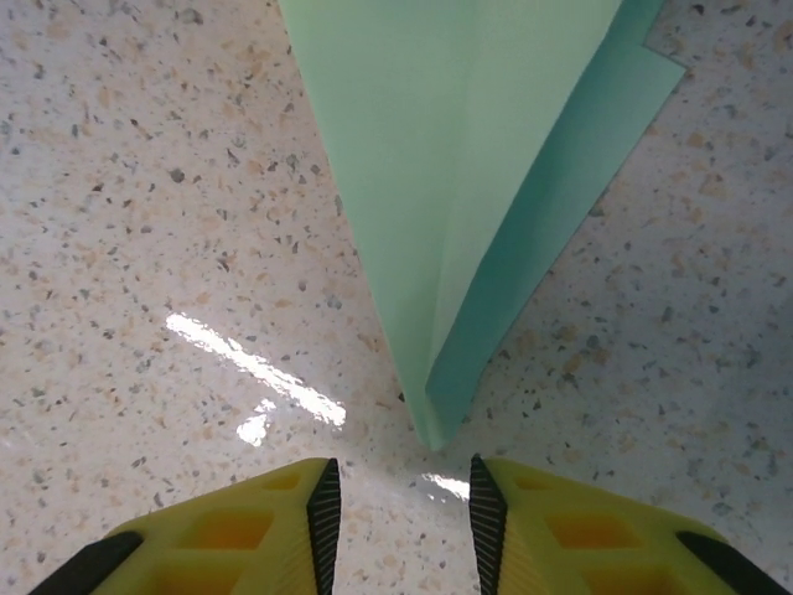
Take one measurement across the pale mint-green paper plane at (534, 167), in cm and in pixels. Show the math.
Physical size: about 6.4 cm
Endpoints: (352, 226), (643, 133)
Size in the image = sqrt((643 - 352)^2 + (226 - 133)^2) = 305 px
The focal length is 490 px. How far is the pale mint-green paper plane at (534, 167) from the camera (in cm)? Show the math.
Distance = focal length * physical size / size in the image = 490 * 6.4 / 305 = 10.3 cm
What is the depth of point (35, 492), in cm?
14.0
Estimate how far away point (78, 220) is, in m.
0.126
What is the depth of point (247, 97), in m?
0.113
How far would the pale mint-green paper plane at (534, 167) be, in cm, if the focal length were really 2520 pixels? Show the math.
Distance = focal length * physical size / size in the image = 2520 * 6.4 / 305 = 52.9 cm
